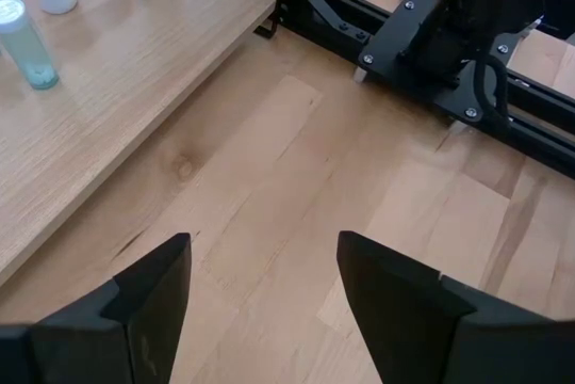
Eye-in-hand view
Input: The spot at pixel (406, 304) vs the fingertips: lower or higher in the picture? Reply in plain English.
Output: The spot at pixel (406, 304) is lower in the picture.
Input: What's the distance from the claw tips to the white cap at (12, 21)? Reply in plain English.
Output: Measured at the fingertips, my distance to the white cap at (12, 21) is 22.9 cm.
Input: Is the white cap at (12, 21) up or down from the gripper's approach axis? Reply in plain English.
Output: In gripper coordinates, the vertical direction toward the white cap at (12, 21) is up.
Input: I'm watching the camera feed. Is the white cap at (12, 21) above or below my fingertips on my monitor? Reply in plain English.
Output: In the picture, the white cap at (12, 21) is above the fingertips.
